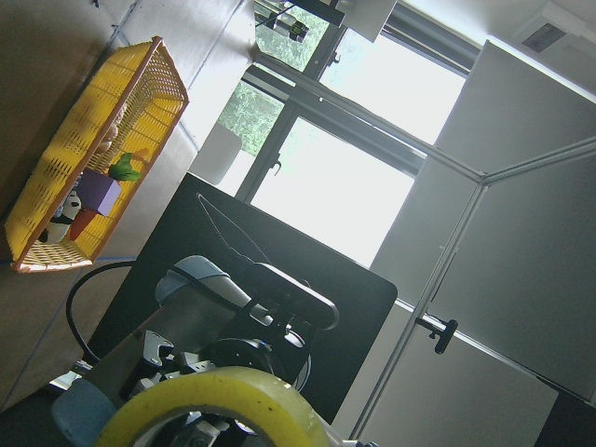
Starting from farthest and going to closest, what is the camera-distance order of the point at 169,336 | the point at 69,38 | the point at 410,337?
the point at 410,337 > the point at 69,38 > the point at 169,336

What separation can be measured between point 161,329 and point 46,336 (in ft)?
2.57

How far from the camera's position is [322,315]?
348 millimetres

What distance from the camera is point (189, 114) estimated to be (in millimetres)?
1187

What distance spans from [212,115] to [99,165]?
65.3cm

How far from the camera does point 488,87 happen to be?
287.7 cm

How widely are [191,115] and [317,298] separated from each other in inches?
38.31

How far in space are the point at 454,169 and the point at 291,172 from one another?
1.59 metres

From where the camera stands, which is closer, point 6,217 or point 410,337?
point 6,217

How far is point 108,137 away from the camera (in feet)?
2.21

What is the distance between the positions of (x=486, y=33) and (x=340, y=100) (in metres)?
1.92

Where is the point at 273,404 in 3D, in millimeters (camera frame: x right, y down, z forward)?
(-11, 79, 192)

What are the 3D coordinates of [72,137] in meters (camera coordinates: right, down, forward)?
(-0.331, -0.130, 0.633)

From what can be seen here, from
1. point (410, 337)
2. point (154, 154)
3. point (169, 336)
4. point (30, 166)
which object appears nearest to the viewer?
point (169, 336)

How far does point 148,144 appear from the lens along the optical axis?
2.923 feet

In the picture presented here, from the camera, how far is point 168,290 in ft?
1.50

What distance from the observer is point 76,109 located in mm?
641

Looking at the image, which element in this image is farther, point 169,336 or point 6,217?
point 6,217

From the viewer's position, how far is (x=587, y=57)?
2.56 m

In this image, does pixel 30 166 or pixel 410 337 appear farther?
pixel 410 337

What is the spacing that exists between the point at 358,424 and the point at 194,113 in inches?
45.57

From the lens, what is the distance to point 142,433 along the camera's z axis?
208 millimetres

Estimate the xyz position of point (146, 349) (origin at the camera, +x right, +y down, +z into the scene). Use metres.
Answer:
(-0.097, 0.079, 0.278)
